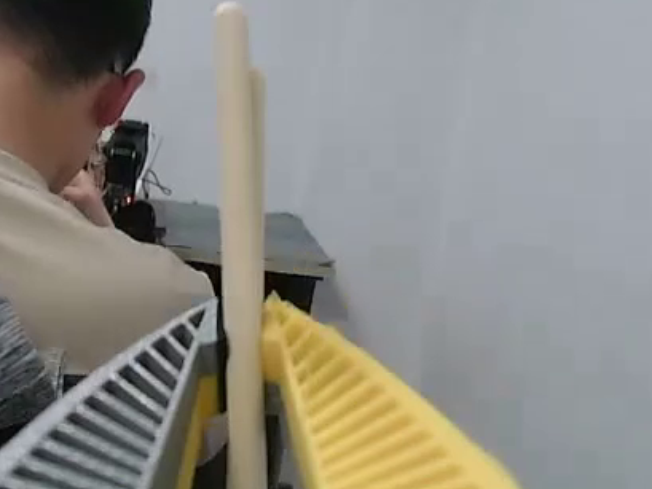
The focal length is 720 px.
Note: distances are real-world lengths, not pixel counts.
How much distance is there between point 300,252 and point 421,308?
32.0 cm

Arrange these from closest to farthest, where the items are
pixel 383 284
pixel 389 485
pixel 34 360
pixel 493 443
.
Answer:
pixel 389 485, pixel 34 360, pixel 493 443, pixel 383 284

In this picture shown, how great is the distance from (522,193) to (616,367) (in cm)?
38.8

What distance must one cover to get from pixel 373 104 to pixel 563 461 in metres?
1.06

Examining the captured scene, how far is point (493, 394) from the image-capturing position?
1.45 m

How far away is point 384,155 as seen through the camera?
1.91 meters

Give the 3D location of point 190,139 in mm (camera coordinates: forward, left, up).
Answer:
(2085, 396, 307)

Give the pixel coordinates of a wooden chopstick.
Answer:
[238,292]

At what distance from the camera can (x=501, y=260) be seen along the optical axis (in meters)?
1.46

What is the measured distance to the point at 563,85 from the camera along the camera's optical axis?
4.292 ft

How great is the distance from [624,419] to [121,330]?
85.4cm

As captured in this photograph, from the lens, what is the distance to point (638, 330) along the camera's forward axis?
3.612ft

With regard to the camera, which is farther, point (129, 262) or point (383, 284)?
point (383, 284)

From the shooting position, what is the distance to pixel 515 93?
1.44 m

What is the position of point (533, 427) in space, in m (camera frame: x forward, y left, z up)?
(1.327, -0.359, -0.317)

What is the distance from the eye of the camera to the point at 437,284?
168.4cm

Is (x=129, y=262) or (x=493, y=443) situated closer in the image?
(x=129, y=262)

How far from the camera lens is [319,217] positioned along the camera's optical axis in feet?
7.33
